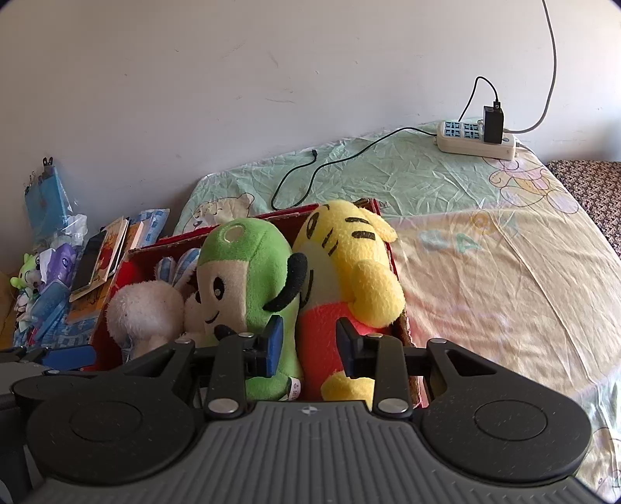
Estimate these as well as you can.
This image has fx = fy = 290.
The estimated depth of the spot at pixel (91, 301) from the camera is 47 cm.
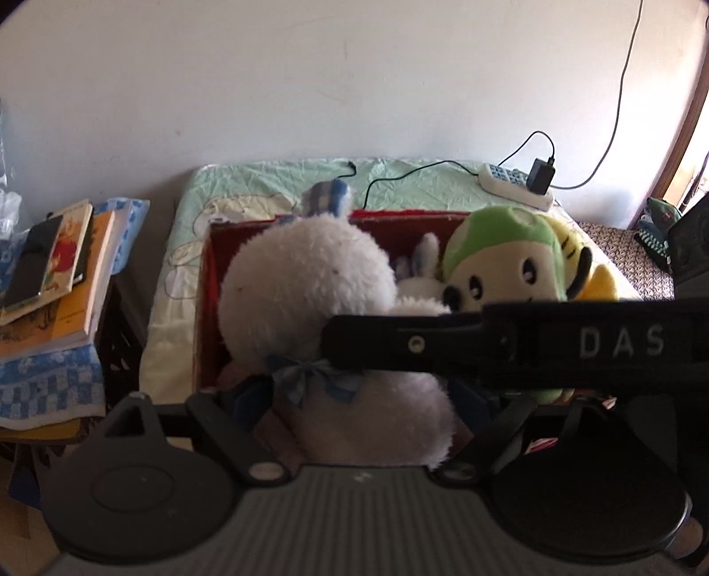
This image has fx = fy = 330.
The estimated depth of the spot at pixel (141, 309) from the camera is 71 cm.
